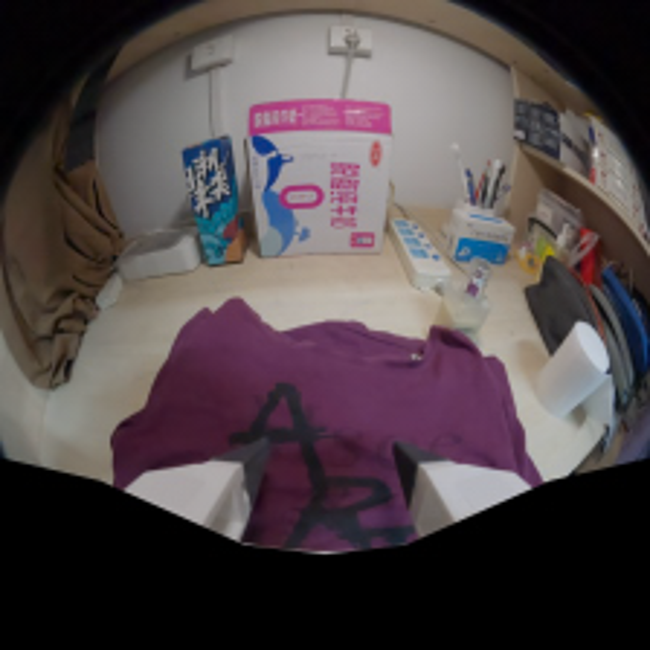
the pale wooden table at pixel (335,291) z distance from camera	37 centimeters
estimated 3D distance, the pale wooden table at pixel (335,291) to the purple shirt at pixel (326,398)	19 centimeters
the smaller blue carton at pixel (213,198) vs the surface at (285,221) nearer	the smaller blue carton at pixel (213,198)
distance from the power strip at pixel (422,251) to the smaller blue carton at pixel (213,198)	36 centimeters
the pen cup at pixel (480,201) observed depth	40 centimeters
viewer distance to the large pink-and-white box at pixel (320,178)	34 centimeters
